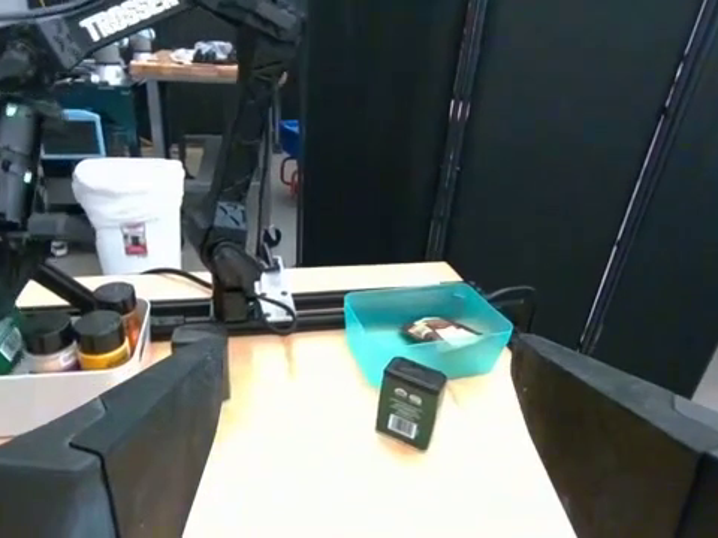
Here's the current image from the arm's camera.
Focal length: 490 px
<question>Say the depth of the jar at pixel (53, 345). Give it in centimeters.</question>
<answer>42.7 centimeters</answer>
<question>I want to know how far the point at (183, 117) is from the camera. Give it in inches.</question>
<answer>109.5 inches</answer>
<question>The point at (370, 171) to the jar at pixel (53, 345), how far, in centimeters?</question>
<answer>105.7 centimeters</answer>
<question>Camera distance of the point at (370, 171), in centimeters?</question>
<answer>137.4 centimeters</answer>
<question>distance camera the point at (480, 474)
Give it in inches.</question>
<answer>18.6 inches</answer>
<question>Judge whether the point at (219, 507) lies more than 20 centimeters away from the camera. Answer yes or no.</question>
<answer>Yes</answer>
